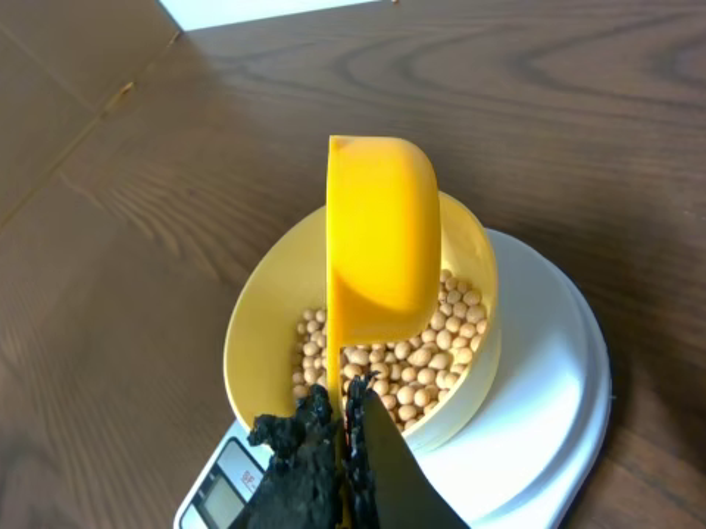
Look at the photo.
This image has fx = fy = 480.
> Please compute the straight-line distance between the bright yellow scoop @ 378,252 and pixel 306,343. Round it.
13 cm
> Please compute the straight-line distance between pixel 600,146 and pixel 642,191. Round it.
4 cm
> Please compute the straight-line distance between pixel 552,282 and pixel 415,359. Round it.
6 cm
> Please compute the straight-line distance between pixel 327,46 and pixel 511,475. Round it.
48 cm
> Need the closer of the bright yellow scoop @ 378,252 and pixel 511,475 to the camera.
the bright yellow scoop @ 378,252
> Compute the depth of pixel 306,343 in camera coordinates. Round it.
23 cm
